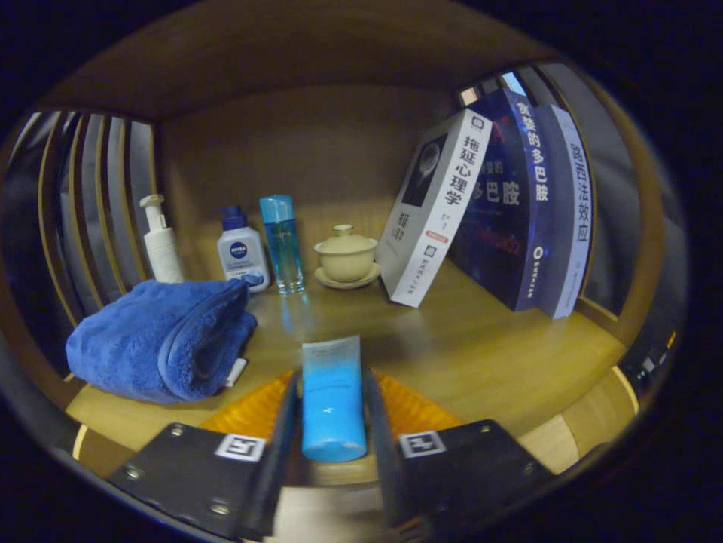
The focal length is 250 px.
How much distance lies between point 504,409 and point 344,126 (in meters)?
0.425

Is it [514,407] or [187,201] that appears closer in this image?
[514,407]

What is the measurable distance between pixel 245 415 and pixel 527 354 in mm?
200

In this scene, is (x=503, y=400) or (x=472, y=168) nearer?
(x=503, y=400)

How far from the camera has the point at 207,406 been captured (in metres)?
0.119

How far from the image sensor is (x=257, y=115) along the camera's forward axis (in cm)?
28.5

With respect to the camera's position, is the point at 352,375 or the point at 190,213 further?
the point at 190,213

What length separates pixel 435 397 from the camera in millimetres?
133

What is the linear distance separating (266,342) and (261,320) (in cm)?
4.5

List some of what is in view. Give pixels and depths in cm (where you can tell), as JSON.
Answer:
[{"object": "slim clear blue bottle", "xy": [282, 240]}, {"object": "saucer", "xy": [348, 285], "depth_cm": 29.5}, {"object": "blue cap", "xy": [233, 219], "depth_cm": 27.9}, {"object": "white pump bottle", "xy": [163, 240], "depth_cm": 23.5}, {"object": "wooden countertop", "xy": [464, 347], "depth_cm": 17.9}, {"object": "folded blue towel", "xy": [166, 339], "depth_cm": 10.9}]

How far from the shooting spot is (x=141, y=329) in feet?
0.368

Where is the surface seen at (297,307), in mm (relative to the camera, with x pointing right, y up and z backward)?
(-71, -45, -264)

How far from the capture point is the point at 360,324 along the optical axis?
22.5cm

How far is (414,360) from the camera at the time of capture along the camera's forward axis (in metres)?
0.171

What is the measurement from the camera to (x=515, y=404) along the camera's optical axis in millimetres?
113

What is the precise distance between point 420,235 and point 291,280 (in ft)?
0.555

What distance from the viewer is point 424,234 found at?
0.227 m

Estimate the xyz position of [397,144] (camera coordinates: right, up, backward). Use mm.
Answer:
(63, 232, -344)
